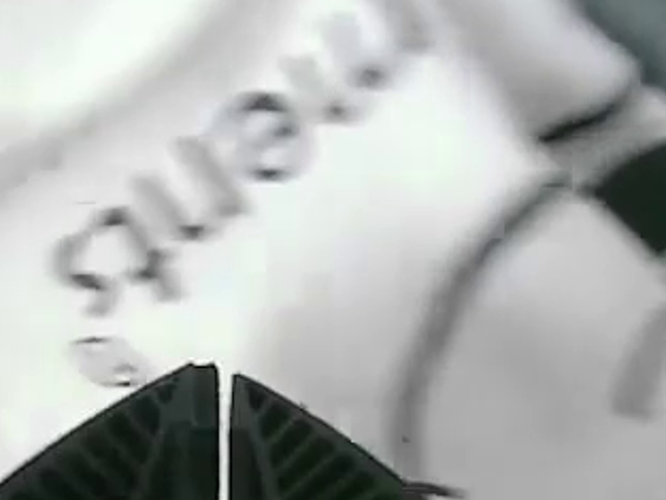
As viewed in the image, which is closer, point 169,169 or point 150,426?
point 150,426

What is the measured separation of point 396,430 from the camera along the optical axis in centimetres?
18.0

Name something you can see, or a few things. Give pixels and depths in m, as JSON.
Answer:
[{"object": "white shirt", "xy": [120, 92], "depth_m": 0.156}]

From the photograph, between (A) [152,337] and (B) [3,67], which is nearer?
(B) [3,67]

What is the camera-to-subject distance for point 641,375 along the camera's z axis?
0.17 meters

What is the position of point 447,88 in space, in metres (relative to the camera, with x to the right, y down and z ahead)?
(0.018, -0.026, 0.154)

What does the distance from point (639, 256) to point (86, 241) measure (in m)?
0.10

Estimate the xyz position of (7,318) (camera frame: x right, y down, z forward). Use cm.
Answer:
(-6.2, 1.3, 18.0)

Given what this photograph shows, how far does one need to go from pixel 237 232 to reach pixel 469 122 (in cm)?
4.4

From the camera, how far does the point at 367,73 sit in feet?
0.50

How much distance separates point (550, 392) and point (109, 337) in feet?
0.27

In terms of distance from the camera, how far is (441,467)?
7.13 inches

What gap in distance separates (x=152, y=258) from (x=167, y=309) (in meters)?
0.01

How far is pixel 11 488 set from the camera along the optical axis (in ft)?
0.33

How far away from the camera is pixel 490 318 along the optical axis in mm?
169

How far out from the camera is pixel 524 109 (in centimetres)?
15.8

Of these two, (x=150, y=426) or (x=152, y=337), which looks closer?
(x=150, y=426)

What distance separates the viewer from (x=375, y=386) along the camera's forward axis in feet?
0.58
